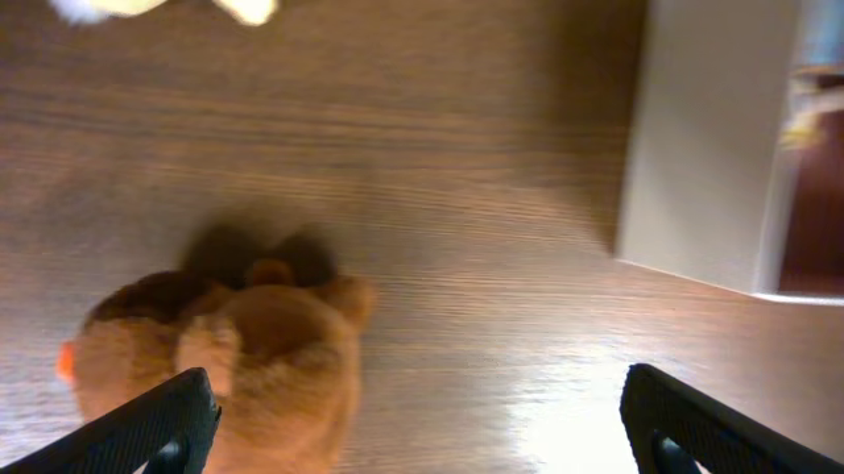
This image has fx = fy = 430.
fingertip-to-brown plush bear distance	80mm
